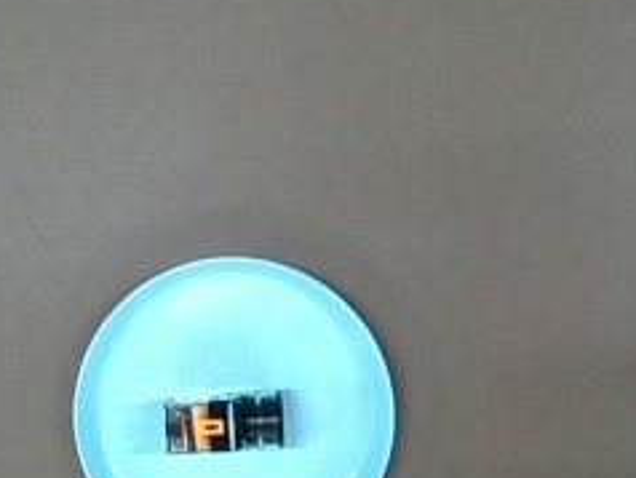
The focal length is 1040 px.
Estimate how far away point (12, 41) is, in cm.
59.9
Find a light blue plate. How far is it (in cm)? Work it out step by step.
Location: (228, 324)
Opposite edges: (73, 415), (394, 415)
Span in the image = 394 − 73 = 321 px
Real span ≈ 18.7 cm
Distance from the camera = focal length × real span / span in the image = 1040 × 18.7 / 321 = 60.6 cm
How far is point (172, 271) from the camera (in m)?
0.599
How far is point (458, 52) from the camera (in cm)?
59.9
